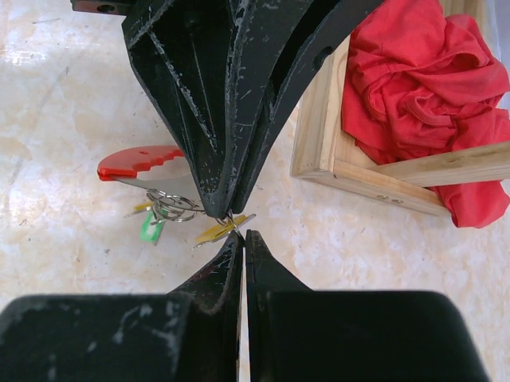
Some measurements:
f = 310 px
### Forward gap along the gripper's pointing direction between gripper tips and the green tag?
6.7cm

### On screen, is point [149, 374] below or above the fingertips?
Below

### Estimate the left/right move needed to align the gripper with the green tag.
Left by 8.4cm

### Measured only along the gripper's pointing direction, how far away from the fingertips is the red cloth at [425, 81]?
20.9cm

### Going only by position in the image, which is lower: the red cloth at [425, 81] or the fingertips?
The fingertips

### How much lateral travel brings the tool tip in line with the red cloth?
Right by 17.9cm

